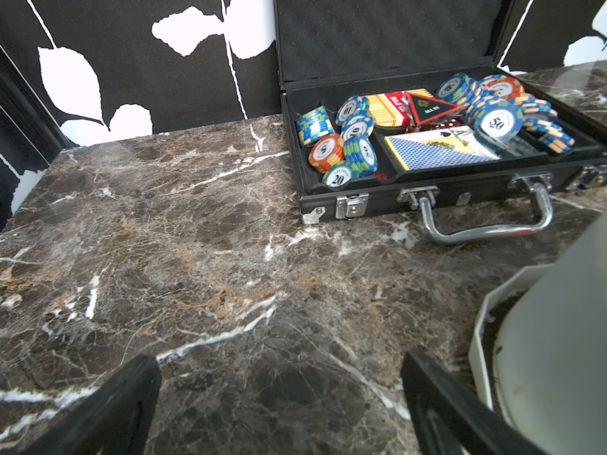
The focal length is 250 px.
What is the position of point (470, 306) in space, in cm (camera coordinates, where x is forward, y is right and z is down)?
(18.9, 11.4, 5.0)

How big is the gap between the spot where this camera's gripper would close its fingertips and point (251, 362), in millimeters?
81

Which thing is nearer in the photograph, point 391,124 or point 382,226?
point 382,226

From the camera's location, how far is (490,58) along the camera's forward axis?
361 millimetres

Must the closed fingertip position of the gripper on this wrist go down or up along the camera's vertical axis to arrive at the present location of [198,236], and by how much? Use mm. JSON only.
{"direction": "up", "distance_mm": 41}

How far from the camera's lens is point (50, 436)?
0.183ft

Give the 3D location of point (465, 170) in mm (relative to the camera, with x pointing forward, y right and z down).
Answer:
(230, 136, -46)

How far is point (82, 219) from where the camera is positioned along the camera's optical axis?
0.809ft

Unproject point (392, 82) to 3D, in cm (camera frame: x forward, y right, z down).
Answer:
(34.3, 11.5, -17.8)

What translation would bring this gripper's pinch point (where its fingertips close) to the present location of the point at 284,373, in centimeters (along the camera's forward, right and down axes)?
(6.5, -0.3, 3.7)

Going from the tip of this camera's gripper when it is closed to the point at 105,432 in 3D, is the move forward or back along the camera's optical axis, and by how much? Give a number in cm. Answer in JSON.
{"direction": "back", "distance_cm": 3.1}

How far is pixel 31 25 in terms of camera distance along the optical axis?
0.265 m

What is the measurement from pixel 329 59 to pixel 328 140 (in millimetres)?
138

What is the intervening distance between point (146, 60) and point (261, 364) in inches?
14.75

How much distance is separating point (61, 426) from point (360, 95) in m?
0.380

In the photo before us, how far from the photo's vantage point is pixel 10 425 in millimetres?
140

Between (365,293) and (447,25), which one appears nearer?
(365,293)

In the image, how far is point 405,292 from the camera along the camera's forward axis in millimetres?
196

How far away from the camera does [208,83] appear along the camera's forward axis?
352 mm

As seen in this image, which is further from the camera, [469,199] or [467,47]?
[467,47]

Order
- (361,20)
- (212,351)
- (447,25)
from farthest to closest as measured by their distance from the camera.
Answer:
1. (447,25)
2. (361,20)
3. (212,351)

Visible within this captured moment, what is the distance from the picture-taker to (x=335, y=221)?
0.239 meters

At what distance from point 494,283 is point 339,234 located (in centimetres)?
11.5

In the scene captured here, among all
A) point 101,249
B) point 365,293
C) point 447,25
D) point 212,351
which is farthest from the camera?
point 447,25

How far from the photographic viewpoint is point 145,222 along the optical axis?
9.57 inches

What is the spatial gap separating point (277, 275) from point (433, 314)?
0.113 m

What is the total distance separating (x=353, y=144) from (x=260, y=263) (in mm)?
138
